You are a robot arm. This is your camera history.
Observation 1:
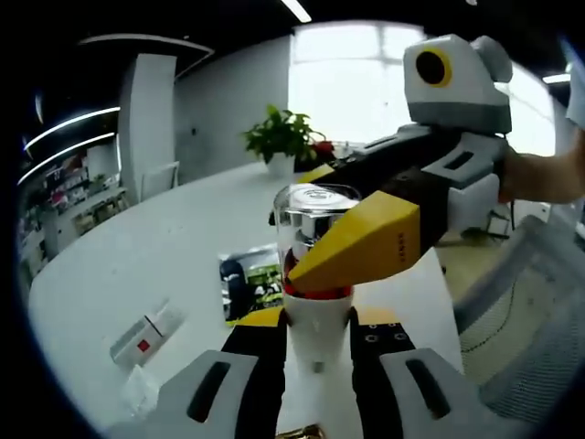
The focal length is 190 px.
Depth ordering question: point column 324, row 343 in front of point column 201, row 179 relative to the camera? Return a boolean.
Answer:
True
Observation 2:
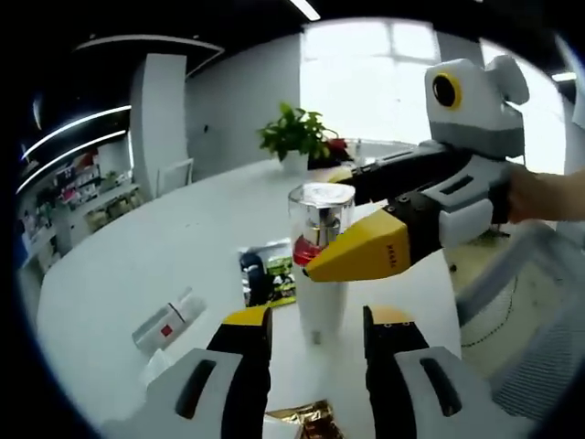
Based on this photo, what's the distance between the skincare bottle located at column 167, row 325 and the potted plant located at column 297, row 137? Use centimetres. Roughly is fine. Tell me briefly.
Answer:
About 85 centimetres.
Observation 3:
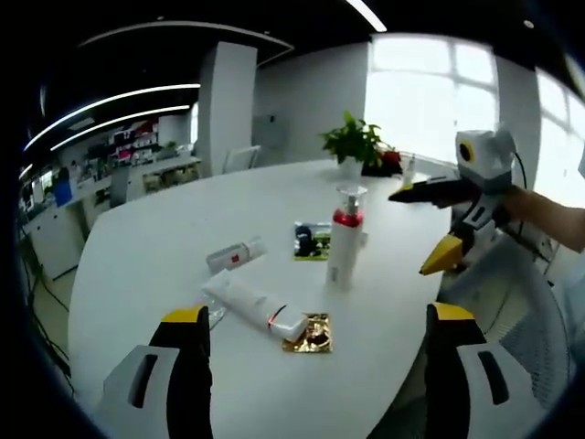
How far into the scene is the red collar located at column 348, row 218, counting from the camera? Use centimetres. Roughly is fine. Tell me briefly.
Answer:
That's 26 centimetres.
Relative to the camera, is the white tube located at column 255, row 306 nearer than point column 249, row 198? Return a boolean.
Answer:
True
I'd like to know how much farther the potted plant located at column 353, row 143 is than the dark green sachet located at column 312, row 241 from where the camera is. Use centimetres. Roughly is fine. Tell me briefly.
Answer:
Around 52 centimetres, I think.
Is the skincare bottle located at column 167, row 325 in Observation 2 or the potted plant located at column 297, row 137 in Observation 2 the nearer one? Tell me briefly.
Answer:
The skincare bottle is closest.
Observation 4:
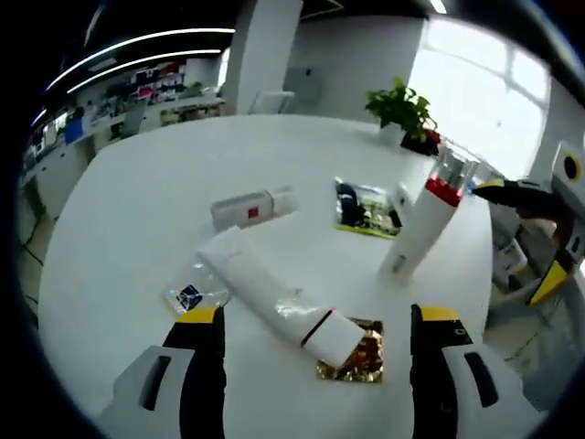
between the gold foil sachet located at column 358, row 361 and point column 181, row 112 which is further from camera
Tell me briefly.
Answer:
Point column 181, row 112 is further away.
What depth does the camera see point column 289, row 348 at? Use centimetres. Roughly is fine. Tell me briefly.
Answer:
Maybe 14 centimetres.
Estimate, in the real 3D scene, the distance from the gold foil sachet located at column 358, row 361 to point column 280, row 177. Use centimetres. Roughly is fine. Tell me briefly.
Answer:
I get 33 centimetres.
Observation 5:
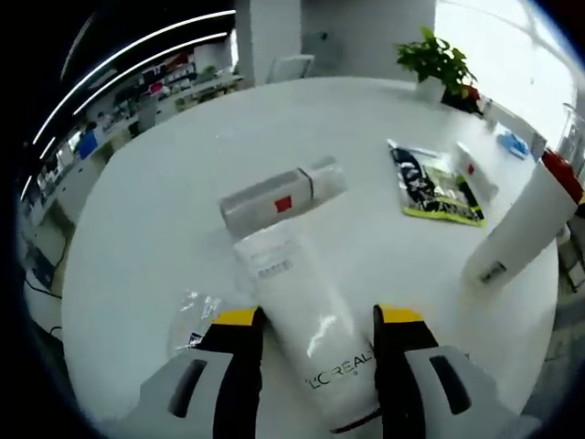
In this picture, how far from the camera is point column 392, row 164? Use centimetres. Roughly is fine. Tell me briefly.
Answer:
About 24 centimetres from the camera.
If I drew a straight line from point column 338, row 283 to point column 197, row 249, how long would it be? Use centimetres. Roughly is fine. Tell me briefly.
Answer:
That's roughly 13 centimetres.
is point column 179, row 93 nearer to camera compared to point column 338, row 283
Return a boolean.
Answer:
False
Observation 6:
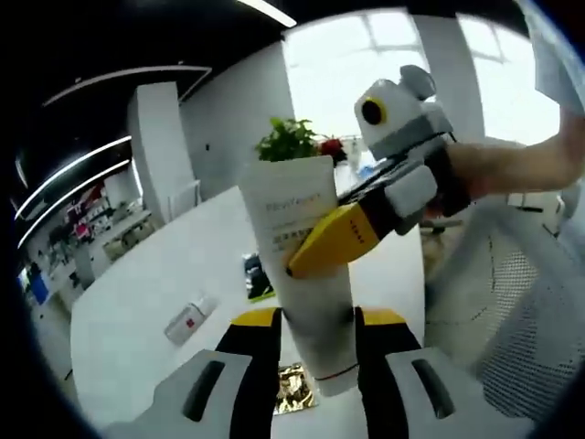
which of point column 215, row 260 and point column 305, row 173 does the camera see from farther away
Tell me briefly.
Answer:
Point column 215, row 260, I'd say.
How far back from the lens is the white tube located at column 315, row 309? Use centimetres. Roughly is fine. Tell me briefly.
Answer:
10 centimetres from the camera.
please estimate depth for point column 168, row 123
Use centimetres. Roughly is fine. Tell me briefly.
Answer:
Roughly 183 centimetres from the viewpoint.
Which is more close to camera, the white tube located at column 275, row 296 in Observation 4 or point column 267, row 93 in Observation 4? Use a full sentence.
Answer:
I'd say the white tube located at column 275, row 296 in Observation 4.
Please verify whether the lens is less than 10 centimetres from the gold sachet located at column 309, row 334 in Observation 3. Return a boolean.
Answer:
False
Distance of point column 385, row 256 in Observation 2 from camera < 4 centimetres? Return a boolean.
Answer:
False
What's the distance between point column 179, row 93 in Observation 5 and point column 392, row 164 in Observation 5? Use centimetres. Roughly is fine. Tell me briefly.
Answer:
Estimated: 270 centimetres.
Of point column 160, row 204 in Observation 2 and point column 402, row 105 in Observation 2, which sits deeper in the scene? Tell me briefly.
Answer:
That would be point column 402, row 105 in Observation 2.
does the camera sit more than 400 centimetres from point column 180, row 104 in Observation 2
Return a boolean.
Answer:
False
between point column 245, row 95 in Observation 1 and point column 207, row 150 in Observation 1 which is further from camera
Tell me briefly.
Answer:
Looks like point column 207, row 150 in Observation 1.
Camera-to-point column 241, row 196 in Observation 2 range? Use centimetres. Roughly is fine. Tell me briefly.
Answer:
The depth is 67 centimetres.
